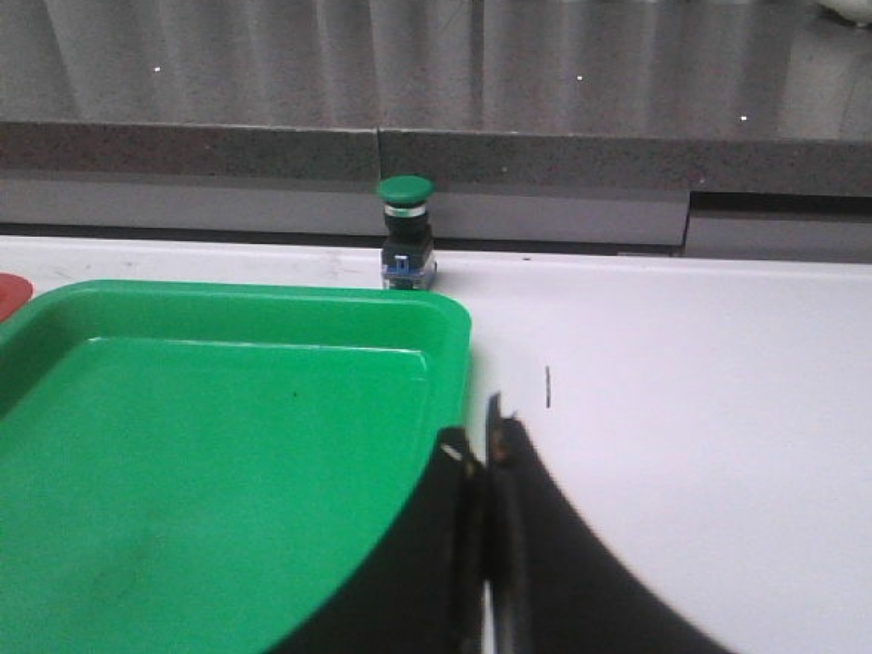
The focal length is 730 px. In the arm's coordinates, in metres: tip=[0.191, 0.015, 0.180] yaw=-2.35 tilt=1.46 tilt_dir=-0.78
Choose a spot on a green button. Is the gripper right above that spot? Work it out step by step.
Green button: pixel (404, 230)
Where the gripper would land: below the picture
Error right in the picture ≈ -0.050 m
Error up in the picture ≈ 0.352 m
Picture right, in the arm's axes = (cos(yaw), sin(yaw)) = (cos(-2.35), sin(-2.35)) = (-0.703, -0.711)
Picture up, in the arm's axes = (-sin(yaw), cos(yaw)) = (0.711, -0.703)
Move = error right × picture right + error up × picture up = -0.050 × (-0.703, -0.711) + 0.352 × (0.711, -0.703) = (0.285, -0.212) m
New position = tip + move = (0.191, 0.015) + (0.285, -0.212) = (0.476, -0.197) m
Distance to move = √(0.285² + (-0.212)²) = 0.355 m
Lined up (within 0.02 m)? 0.355 ≥ 0.02, so no
